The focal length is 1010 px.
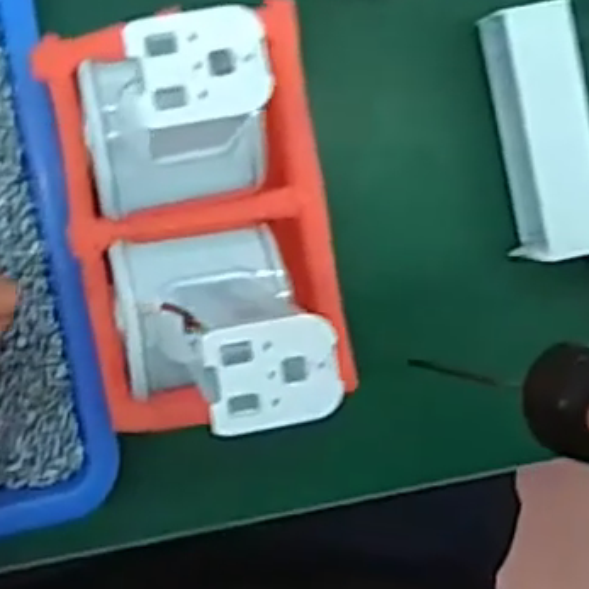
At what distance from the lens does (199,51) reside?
0.233 meters

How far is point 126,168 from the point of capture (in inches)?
12.84

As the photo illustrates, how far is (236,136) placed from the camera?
0.330 metres

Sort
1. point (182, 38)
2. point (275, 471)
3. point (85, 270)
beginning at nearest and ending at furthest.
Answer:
point (182, 38), point (85, 270), point (275, 471)

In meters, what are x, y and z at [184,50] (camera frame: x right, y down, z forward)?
(-0.026, -0.057, 0.232)

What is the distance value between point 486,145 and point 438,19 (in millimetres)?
55

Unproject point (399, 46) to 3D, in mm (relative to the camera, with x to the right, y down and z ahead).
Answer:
(43, -102, 412)

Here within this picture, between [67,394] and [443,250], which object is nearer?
[67,394]

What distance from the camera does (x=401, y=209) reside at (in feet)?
1.375

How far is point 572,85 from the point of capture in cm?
40.1

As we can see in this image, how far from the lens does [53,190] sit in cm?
35.8

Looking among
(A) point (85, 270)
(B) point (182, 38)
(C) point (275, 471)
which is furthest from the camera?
(C) point (275, 471)

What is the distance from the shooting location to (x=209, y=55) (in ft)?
0.766

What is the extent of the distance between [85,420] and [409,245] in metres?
0.149

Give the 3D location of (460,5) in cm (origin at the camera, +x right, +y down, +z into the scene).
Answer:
(6.8, -11.8, 41.0)

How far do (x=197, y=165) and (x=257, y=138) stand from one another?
0.022 meters

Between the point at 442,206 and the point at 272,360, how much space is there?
0.196 m

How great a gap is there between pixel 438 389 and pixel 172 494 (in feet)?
0.374

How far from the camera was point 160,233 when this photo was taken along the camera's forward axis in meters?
0.359

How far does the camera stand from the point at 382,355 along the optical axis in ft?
1.360

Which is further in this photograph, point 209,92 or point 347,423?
point 347,423

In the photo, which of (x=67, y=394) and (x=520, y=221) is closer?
(x=67, y=394)

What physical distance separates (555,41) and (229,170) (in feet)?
0.491
